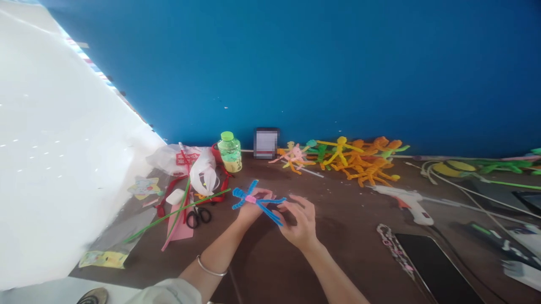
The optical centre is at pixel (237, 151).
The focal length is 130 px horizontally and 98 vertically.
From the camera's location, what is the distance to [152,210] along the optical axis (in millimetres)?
391

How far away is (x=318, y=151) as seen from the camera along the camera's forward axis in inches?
18.62

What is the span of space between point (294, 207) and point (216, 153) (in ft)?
1.058

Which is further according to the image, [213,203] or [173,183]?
[173,183]

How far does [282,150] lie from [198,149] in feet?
0.978

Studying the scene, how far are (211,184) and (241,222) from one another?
0.169 meters

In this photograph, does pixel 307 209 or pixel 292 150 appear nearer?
pixel 307 209

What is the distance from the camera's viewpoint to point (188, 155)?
48.1 centimetres

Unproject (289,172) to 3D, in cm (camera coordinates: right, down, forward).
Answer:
(17.9, 9.8, 46.7)

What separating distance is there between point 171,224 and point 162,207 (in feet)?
0.239

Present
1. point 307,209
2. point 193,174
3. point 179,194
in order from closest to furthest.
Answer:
point 307,209 → point 193,174 → point 179,194

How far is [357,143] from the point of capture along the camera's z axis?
433 millimetres

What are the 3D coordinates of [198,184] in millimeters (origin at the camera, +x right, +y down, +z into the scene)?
(-111, 123, 376)

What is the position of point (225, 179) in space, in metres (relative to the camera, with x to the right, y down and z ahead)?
(-0.041, 0.127, 0.454)

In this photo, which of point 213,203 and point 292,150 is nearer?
point 213,203

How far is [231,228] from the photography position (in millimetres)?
299

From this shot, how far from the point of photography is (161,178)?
0.440 metres

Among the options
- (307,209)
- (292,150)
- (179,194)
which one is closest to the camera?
(307,209)

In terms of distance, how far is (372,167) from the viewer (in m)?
0.433

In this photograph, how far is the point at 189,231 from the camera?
1.127 ft

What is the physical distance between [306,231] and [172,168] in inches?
16.58

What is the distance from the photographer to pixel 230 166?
0.431 metres

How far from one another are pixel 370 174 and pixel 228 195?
0.454 m
